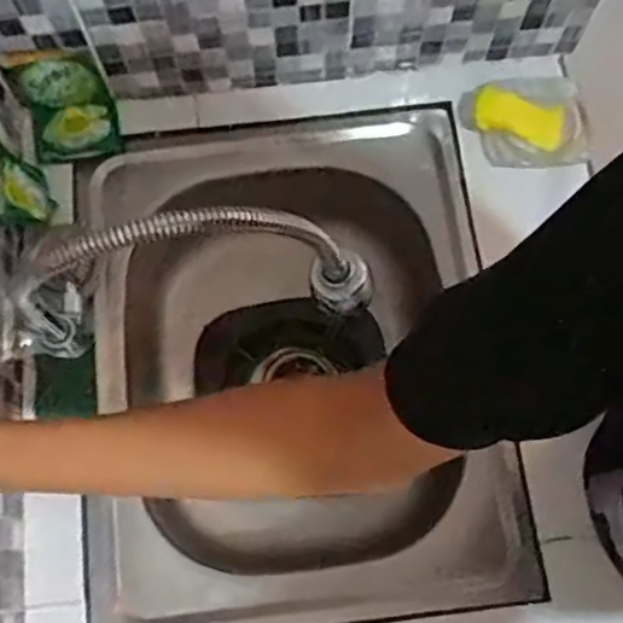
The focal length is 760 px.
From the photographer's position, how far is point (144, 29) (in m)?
0.709

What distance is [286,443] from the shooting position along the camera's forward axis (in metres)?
0.427

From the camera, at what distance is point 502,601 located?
2.184ft

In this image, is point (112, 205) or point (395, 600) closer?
point (395, 600)

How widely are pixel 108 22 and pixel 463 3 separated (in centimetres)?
33.4

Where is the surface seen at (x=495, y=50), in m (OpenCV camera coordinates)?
(0.192, -0.273, 0.800)

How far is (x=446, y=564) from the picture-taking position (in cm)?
67.4

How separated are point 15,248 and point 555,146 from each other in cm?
54.7

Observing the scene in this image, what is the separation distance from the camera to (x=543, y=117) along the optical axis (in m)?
0.777

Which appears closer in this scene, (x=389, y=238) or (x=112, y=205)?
(x=112, y=205)

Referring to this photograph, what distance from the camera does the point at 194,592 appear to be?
675 millimetres

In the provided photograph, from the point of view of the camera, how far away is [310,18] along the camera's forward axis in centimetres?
72.4

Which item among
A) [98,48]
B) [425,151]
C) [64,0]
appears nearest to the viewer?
[64,0]

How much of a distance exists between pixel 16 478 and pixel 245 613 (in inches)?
12.09

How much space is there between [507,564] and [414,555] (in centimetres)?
8.1

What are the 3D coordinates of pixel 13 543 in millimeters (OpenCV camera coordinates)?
(-255, 199, 648)

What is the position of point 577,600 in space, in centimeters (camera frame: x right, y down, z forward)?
(23.0, 25.0, 66.1)

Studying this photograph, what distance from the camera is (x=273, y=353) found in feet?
2.758

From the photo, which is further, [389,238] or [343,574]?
[389,238]

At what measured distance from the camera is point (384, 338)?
2.869 ft

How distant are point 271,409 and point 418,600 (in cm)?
32.9

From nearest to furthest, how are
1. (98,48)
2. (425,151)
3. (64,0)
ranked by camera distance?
(64,0), (98,48), (425,151)

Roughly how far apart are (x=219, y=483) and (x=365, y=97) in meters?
0.538
